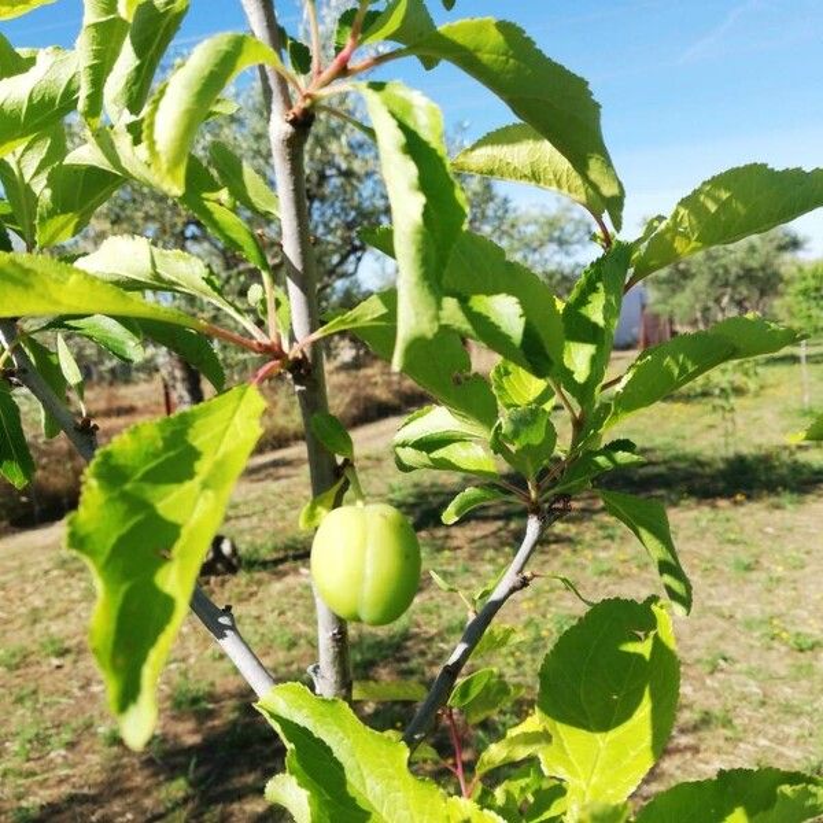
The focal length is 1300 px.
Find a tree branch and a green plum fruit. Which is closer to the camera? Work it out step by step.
Tree branch: at (480, 627), depth: about 41.8 cm
Green plum fruit: at (366, 563), depth: about 36.1 cm
Comparison: 36.1 < 41.8
Closer: green plum fruit
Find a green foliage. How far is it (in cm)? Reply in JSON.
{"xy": [155, 538], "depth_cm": 29.2}
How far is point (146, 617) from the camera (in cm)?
28.6
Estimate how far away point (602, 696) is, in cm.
41.0
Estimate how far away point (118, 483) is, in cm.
29.7
